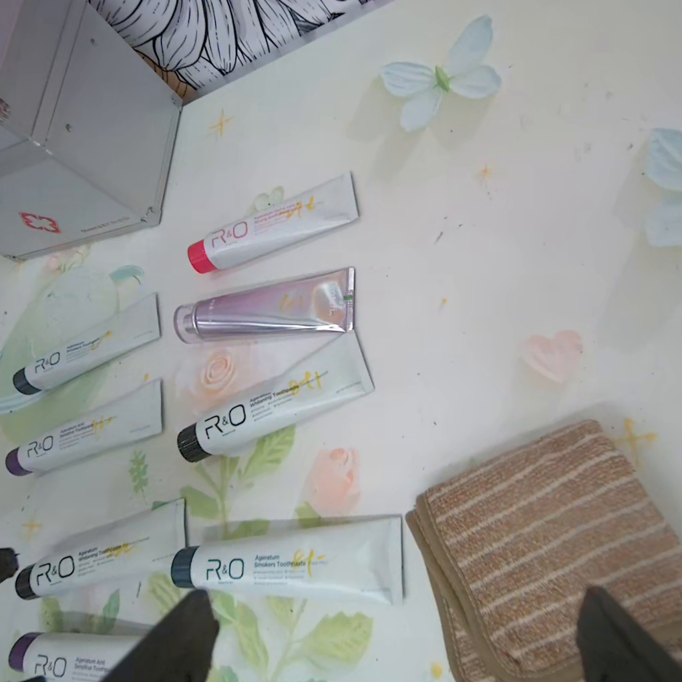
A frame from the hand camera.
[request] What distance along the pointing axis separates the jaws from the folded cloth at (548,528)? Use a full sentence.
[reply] The folded cloth at (548,528) lies ahead of the gripper tips, along the gripper axis, by 12.1 centimeters.
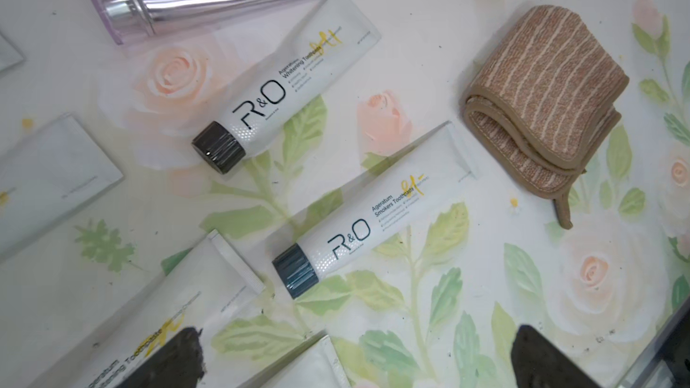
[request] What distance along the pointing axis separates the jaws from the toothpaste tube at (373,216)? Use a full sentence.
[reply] The toothpaste tube at (373,216) lies ahead of the gripper tips, along the gripper axis, by 12.0 centimeters.
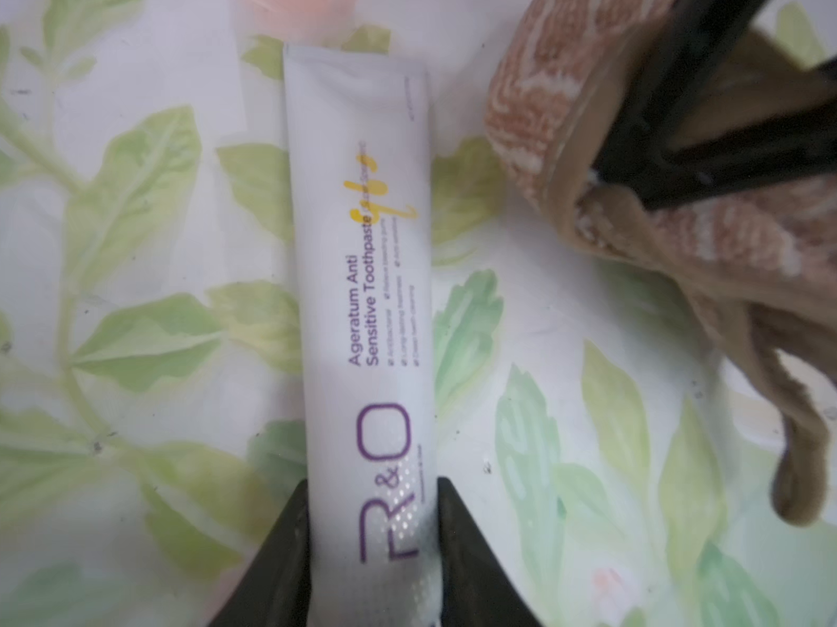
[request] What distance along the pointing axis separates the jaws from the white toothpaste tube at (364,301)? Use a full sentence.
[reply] The white toothpaste tube at (364,301) lies ahead of the gripper tips, along the gripper axis, by 2.0 centimeters.
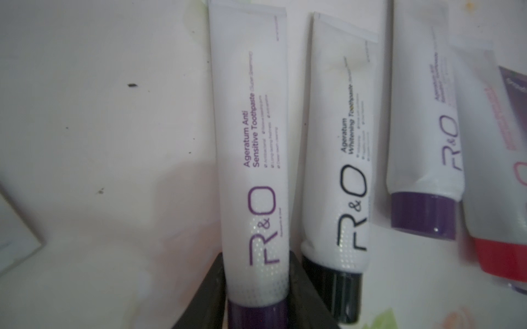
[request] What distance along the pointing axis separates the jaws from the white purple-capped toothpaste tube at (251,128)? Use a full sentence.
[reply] The white purple-capped toothpaste tube at (251,128) lies ahead of the gripper tips, along the gripper axis, by 2.0 centimeters.
